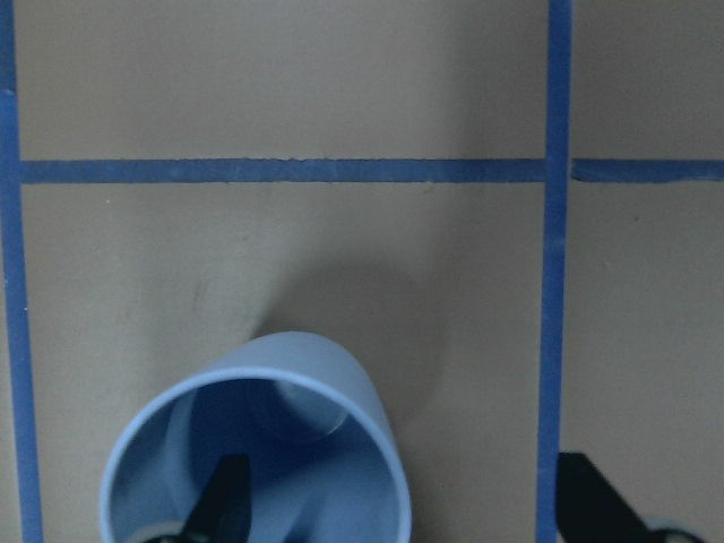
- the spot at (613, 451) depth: 0.24 m
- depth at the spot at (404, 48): 0.22 m
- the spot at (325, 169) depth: 0.22 m
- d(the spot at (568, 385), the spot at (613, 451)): 0.04 m
